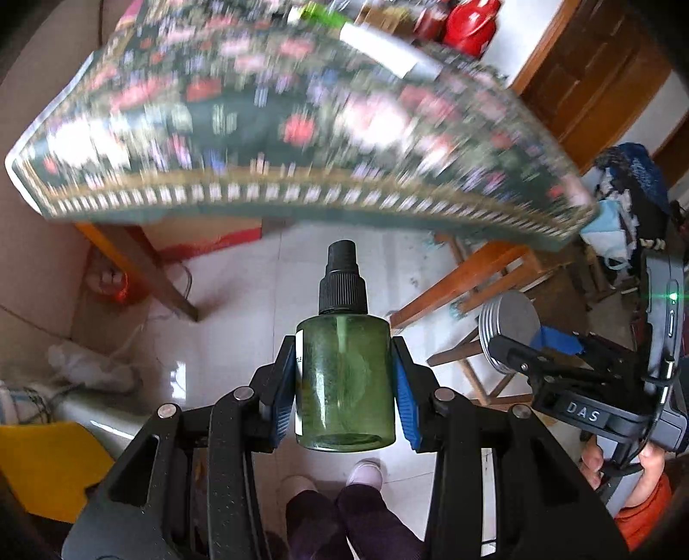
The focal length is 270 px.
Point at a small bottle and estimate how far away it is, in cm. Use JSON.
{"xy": [345, 401], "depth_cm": 8.6}
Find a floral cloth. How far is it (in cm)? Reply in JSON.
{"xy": [211, 106], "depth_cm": 13.8}
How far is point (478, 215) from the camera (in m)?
0.255
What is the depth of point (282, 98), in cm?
14.6
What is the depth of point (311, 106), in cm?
15.1
